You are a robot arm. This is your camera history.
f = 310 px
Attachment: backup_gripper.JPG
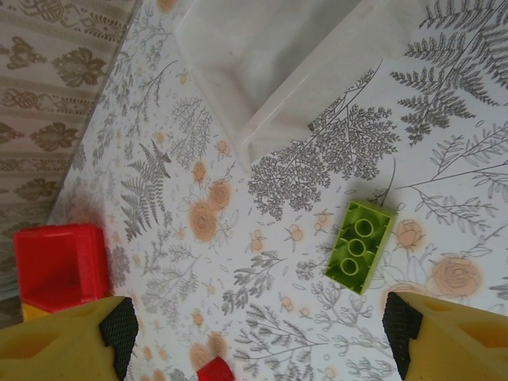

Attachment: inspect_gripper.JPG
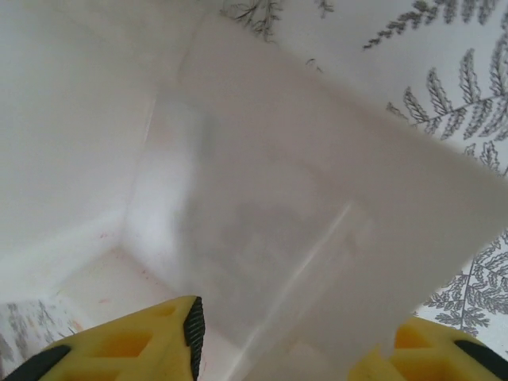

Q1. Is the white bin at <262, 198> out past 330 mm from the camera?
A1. No

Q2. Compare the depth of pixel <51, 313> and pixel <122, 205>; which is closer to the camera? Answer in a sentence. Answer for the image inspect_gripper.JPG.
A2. Pixel <122, 205> is nearer the lens.

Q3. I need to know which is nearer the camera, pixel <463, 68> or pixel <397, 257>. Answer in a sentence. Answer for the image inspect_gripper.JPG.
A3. The closer one is pixel <463, 68>.

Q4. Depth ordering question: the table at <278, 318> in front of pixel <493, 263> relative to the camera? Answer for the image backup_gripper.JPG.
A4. No

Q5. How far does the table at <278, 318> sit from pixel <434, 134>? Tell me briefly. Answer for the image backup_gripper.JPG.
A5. Best guess: 210 mm.

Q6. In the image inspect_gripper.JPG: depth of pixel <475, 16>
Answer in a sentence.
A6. That's 84 mm.

